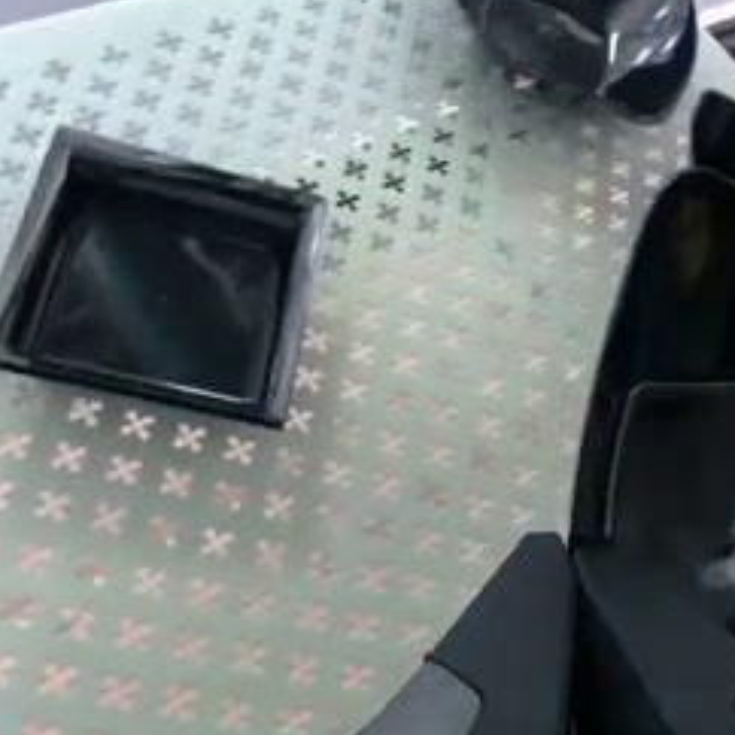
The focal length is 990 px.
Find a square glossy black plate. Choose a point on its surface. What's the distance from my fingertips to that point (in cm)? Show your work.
Where the fingertips would meet: at (581, 591), depth ~ 11.0 cm
Square glossy black plate: at (150, 305), depth ~ 21.1 cm
Forward = object depth - fingertip depth = 21.1 - 11.0 = 10.1 cm
Right of the fingertips ~ -8.3 cm
Down from the fingertips ~ -4.4 cm
Straight-line distance = sqrt(forward**2 + right**2 + down**2) = sqrt(10.1**2 + (-8.3)**2 + (-4.4)**2) = 13.8 cm
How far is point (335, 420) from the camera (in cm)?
22.7
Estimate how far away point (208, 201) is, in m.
0.224
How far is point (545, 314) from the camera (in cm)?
26.1
